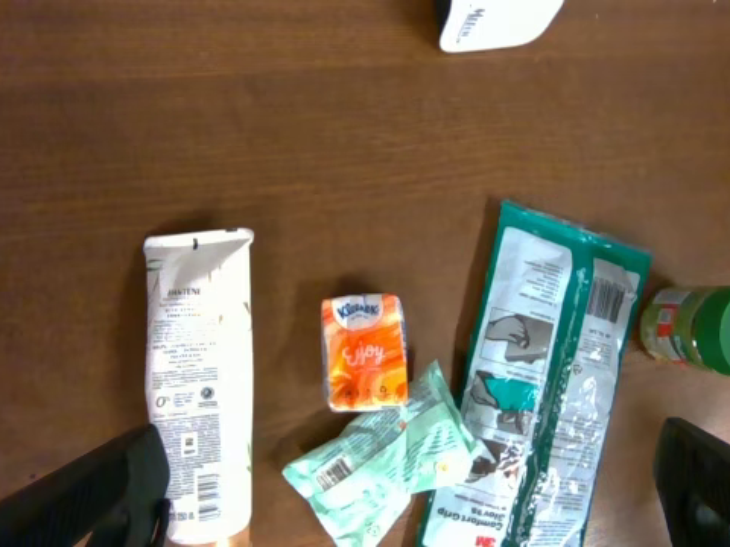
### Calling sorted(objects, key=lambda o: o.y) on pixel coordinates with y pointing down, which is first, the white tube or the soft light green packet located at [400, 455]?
The white tube.

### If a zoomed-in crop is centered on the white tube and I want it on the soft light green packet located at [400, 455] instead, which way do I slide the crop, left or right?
Right.

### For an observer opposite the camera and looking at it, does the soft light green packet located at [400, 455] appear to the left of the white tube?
Yes.

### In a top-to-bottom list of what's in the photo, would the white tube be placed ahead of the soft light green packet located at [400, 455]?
Yes.

